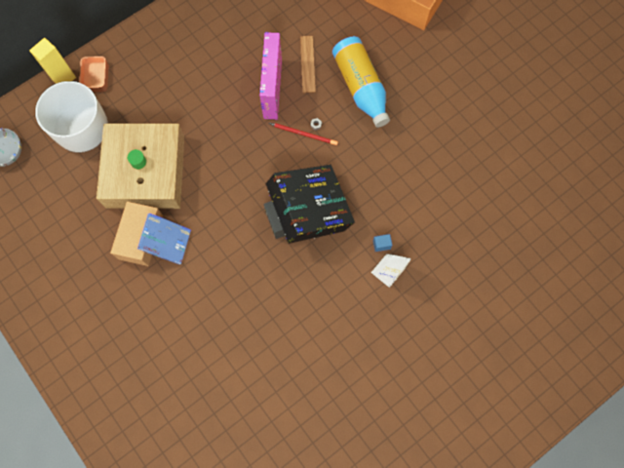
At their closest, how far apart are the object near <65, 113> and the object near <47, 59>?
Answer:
3.8 centimeters.
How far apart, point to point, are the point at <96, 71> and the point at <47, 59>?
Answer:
11.8 centimeters.
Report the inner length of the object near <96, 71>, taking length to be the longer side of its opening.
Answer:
6.4 centimeters.
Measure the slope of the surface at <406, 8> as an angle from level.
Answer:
90 deg.
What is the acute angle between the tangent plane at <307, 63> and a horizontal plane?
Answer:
0 deg.
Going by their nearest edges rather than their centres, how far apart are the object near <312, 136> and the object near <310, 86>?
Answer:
8.2 centimeters.
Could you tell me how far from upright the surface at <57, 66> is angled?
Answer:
0 deg.
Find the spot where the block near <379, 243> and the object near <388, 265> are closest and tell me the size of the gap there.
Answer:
0.8 centimeters.
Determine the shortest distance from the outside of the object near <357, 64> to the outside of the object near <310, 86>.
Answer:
4.2 centimeters.
